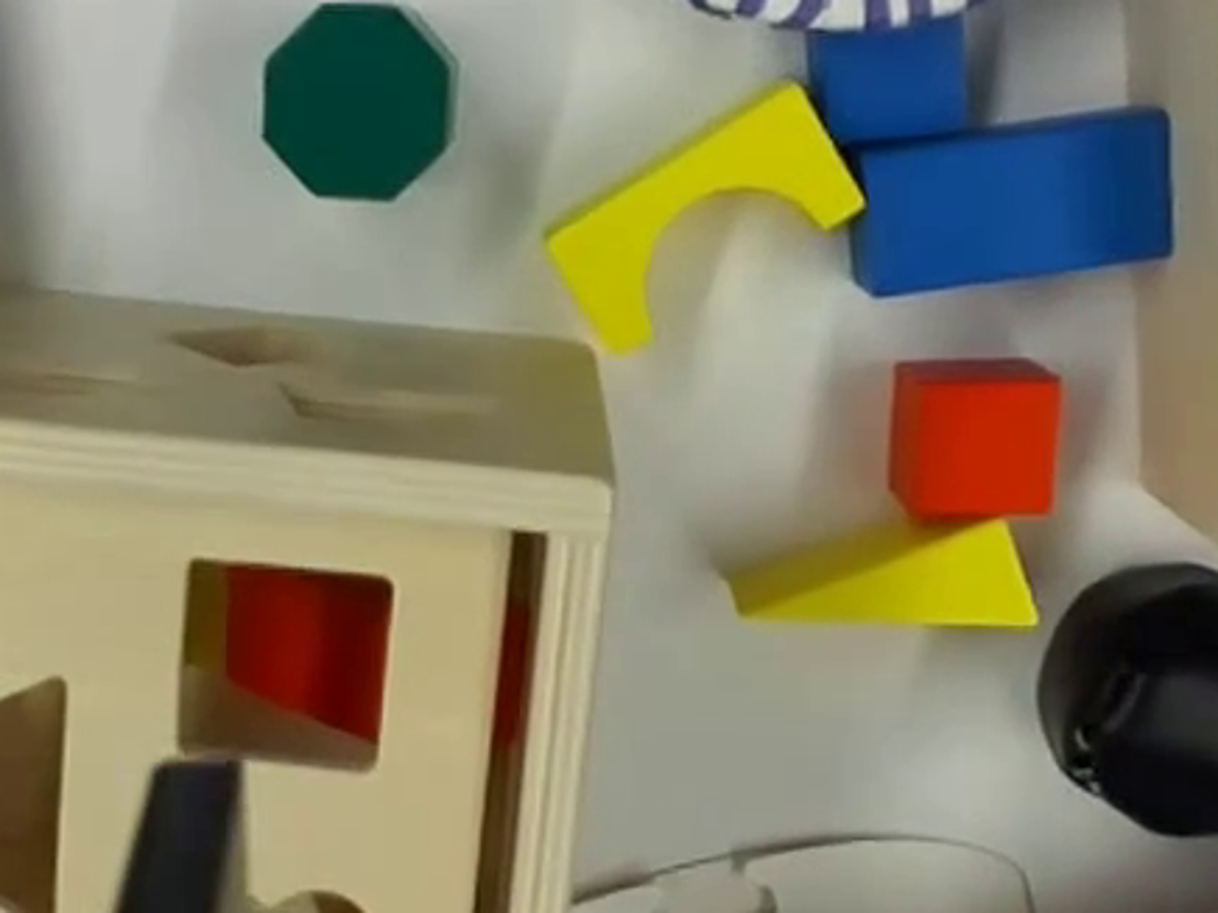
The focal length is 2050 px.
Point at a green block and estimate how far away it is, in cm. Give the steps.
Position in the image: (350, 85)
Edge pixels: (358, 6), (358, 199)
Span in the image = 199 - 6 = 193 px
Physical span ≈ 3.7 cm
Depth = focal length * physical span / span in the image = 2050 * 3.7 / 193 = 39.3 cm
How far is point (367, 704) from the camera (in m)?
0.37
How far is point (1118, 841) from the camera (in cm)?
47.8
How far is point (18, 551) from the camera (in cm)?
33.1
